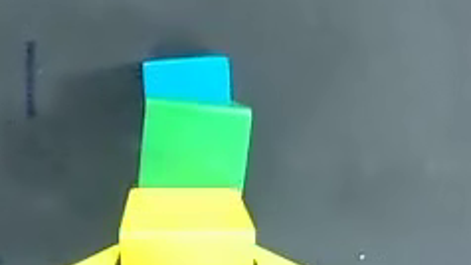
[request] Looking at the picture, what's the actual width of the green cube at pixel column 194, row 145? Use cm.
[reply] 3.0
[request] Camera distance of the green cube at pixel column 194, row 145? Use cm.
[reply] 11.7
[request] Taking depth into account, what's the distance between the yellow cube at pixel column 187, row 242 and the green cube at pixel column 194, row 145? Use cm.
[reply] 3.1
